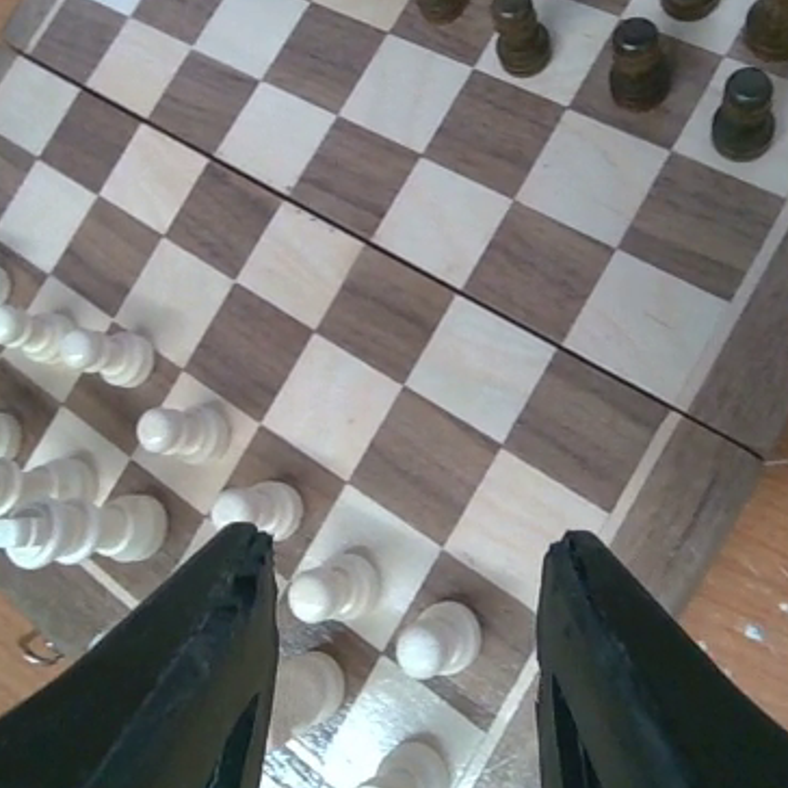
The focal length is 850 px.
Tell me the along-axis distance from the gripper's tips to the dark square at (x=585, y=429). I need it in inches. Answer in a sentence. The forward distance from the fingertips along the approach axis to the dark square at (x=585, y=429) is 3.8 inches.
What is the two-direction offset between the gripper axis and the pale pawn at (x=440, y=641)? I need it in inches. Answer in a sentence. The sideways and vertical offset from the gripper's axis to the pale pawn at (x=440, y=641) is 0.2 inches right and 3.2 inches down.
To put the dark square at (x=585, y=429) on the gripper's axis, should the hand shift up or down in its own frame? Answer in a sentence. In the end effector's frame, pointing straight at the dark square at (x=585, y=429) requires the gripper to move down.
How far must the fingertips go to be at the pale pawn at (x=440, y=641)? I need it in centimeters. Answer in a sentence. From the end effector fingertips to the pale pawn at (x=440, y=641) it is 10.0 centimeters.
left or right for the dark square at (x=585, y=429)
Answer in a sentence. With respect to the fingers, the dark square at (x=585, y=429) is located on the right.
